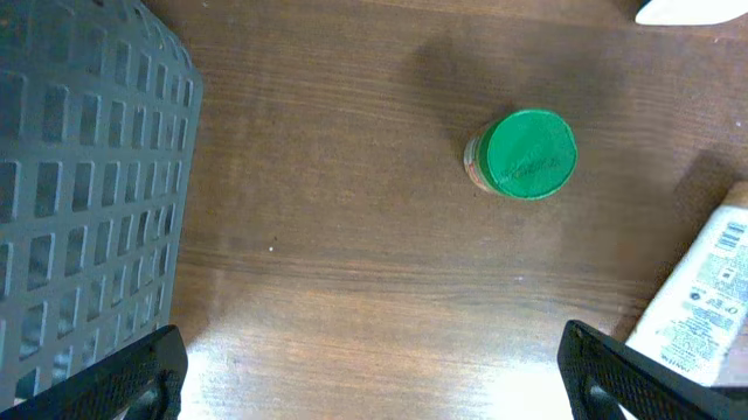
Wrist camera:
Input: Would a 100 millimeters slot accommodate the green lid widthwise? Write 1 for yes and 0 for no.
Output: 1
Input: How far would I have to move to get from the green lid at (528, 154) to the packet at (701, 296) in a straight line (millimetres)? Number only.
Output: 226
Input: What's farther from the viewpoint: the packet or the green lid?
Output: packet
